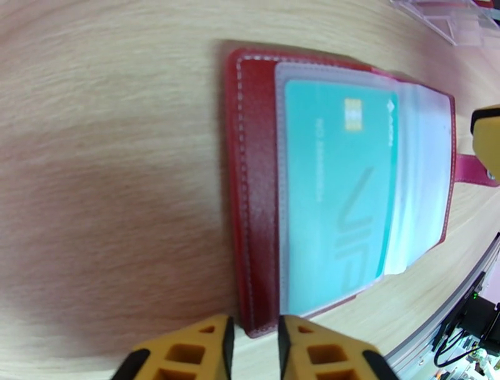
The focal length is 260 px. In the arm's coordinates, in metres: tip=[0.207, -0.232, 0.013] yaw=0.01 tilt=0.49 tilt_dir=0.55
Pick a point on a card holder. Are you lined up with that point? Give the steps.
Card holder: pixel (250, 187)
Where the gripper would land: (255, 321)
Gap right in the image ≈ -0.003 m
Gap up in the image ≈ 0.052 m
Image right, in the arm's axes = (cos(yaw), sin(yaw)) = (cos(0.01), sin(0.01)) = (1.000, 0.010)
Image up, in the arm's axes = (-sin(yaw), cos(yaw)) = (-0.010, 1.000)
Move = gap right × image right + gap up × image up = -0.003 × (1.000, 0.010) + 0.052 × (-0.010, 1.000) = (-0.004, 0.052) m
Goal = tip + move = (0.207, -0.232) + (-0.004, 0.052) = (0.203, -0.180) m
Distance to move = √((-0.004)² + 0.052²) = 0.052 m
Lined up (within 0.02 m)? 0.052 ≥ 0.02, so no
